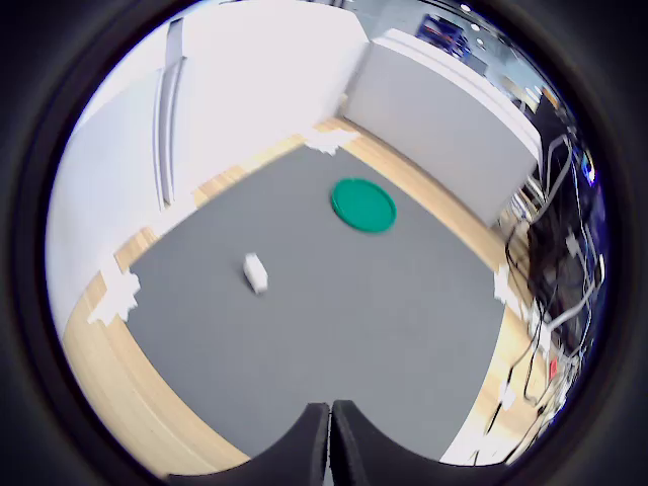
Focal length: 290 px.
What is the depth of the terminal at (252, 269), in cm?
25.5
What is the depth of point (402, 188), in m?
0.410
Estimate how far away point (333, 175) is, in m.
0.379
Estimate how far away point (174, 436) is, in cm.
14.2
